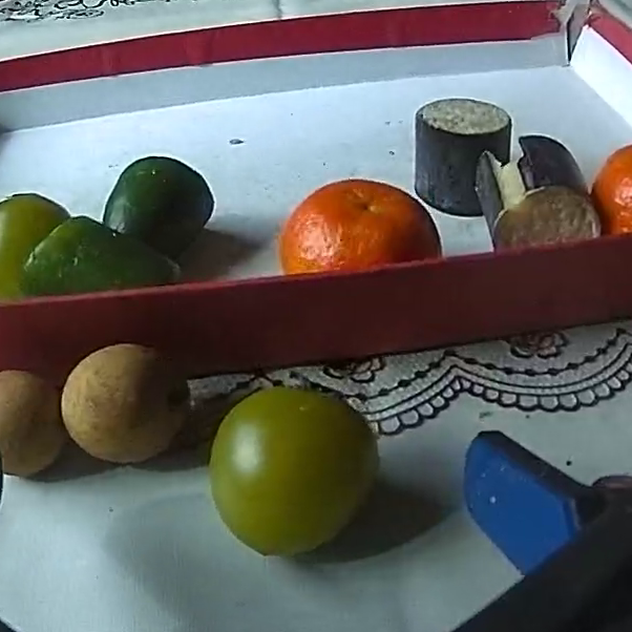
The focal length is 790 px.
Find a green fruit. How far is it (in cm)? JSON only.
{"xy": [294, 458], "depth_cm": 14.4}
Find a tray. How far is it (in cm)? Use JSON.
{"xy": [276, 107], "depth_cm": 33.8}
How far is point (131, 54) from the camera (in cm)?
34.3
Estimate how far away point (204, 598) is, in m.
0.150
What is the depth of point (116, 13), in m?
0.500
